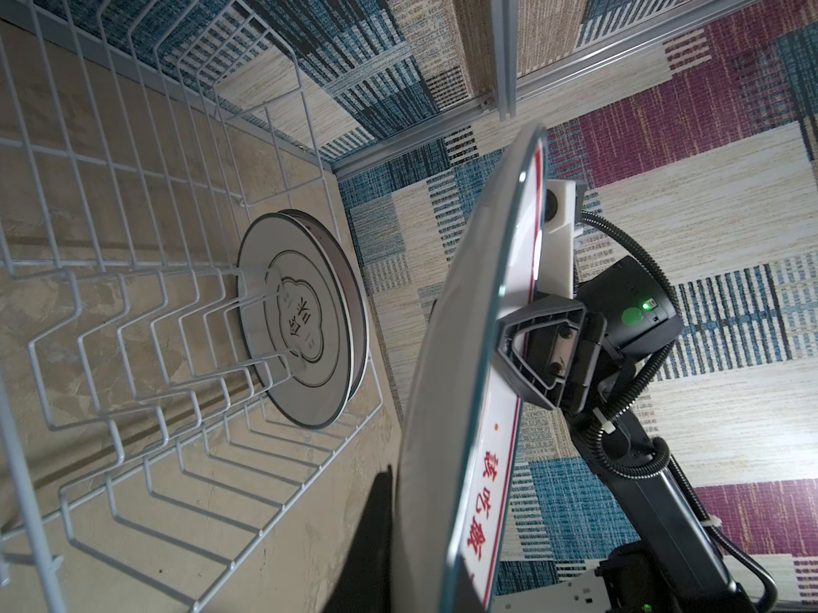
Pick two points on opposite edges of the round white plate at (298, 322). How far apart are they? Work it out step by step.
Real size: about 19.5 cm
Edge pixels: (271, 213), (318, 427)
Size in pixels = sqrt((318 - 271)^2 + (427 - 213)^2) = 219 px
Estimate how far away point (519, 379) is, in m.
0.19
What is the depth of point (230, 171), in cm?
44.9
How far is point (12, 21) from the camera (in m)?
0.26
